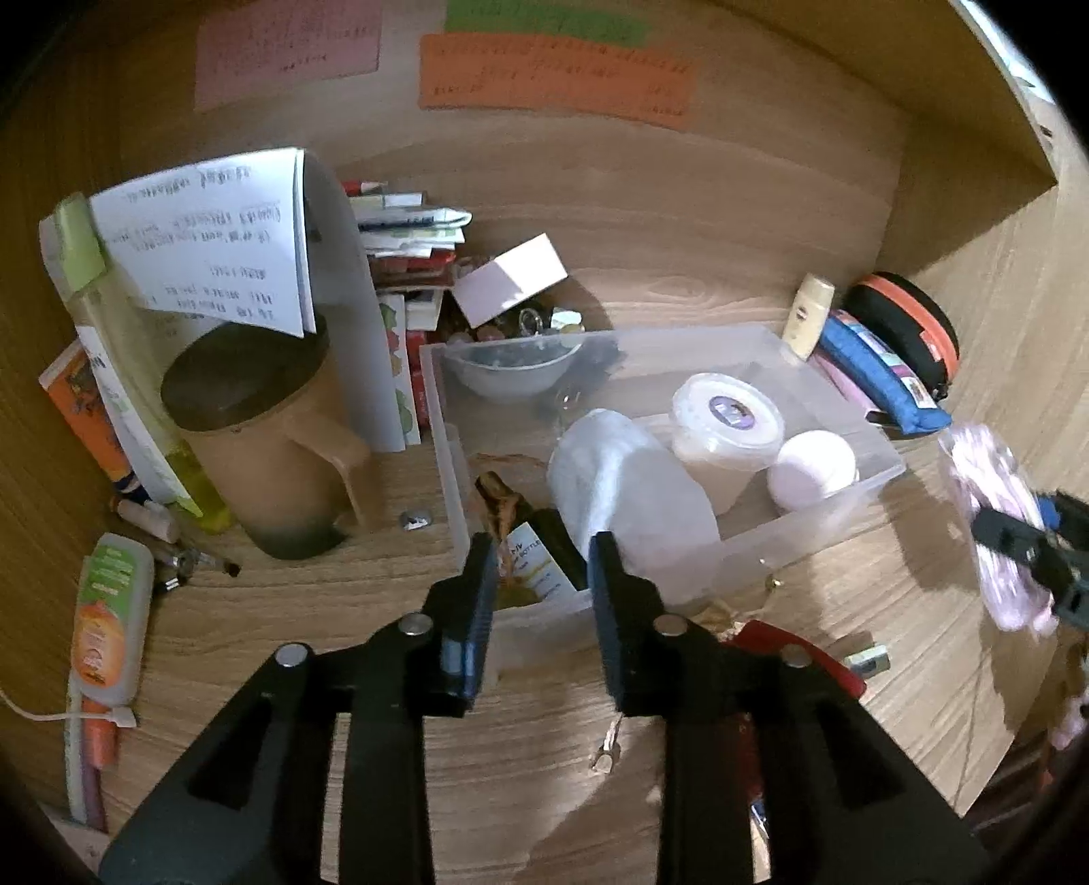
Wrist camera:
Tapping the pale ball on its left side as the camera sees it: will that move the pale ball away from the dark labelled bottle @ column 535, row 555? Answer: yes
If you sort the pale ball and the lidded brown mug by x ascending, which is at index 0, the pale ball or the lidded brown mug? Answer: the lidded brown mug
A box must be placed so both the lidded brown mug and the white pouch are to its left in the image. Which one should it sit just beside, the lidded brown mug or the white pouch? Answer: the white pouch
